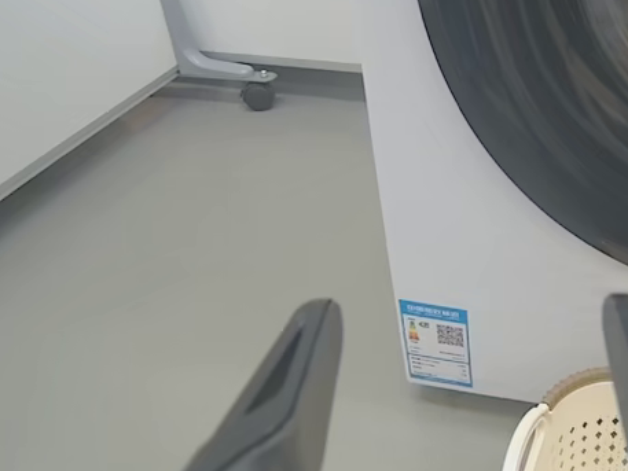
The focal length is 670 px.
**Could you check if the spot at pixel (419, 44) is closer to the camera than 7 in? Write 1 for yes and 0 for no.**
0

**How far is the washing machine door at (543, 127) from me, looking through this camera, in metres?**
0.432 m

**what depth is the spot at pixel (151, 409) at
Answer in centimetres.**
62.8 cm

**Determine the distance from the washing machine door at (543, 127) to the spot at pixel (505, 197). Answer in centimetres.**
9.1 cm

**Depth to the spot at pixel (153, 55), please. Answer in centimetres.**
121.9 cm

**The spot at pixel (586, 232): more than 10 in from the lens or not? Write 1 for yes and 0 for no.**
1

